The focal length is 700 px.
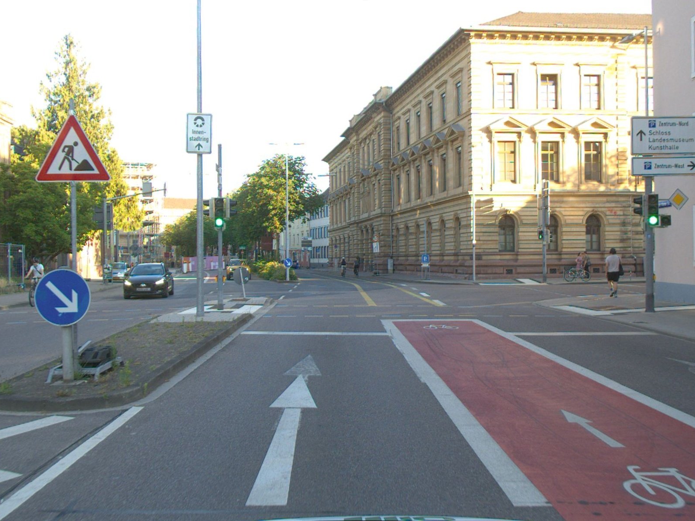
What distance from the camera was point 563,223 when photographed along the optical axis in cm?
4850

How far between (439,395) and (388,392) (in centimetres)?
61

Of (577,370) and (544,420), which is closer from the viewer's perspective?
(544,420)

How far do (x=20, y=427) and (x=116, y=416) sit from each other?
32.2 inches

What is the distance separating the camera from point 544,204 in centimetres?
4525

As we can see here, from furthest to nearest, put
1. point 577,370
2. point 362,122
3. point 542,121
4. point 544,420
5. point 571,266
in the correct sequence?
point 362,122
point 542,121
point 571,266
point 577,370
point 544,420

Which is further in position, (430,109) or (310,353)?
(430,109)

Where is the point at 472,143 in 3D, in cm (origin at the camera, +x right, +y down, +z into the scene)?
(864, -765, 4813)

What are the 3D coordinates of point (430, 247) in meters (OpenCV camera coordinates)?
(6.93, -1.01, 58.50)

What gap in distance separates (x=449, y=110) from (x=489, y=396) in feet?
154

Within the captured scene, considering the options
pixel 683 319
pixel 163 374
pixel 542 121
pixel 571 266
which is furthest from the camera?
pixel 542 121

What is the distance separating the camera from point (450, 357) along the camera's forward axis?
11.0 m

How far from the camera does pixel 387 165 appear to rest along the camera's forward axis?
69.8 m

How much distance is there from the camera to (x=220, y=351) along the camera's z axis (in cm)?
1144

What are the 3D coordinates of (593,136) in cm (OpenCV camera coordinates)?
(1723, -831, 4883)

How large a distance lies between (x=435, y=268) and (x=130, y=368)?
47.9m

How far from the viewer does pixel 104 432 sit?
6.13 metres

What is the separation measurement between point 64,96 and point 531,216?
3929 centimetres

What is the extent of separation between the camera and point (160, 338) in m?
12.1

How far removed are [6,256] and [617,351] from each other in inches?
1484

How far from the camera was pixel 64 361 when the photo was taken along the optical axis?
9.54 metres

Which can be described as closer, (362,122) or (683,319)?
(683,319)

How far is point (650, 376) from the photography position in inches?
367
